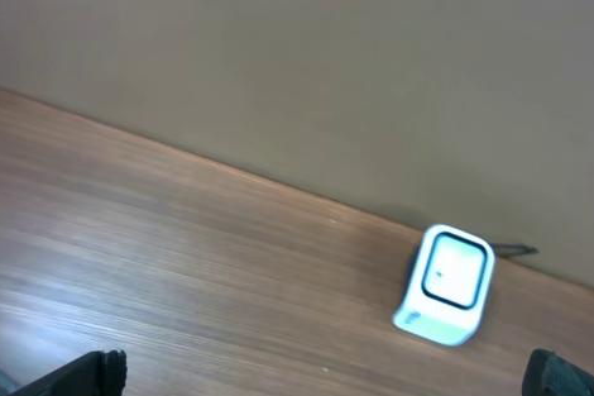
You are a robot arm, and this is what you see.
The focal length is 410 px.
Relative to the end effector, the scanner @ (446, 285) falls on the right.
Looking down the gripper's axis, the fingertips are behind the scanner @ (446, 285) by 33.3 cm.
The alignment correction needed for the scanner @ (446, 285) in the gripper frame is 14.8 cm to the right and 20.0 cm down.
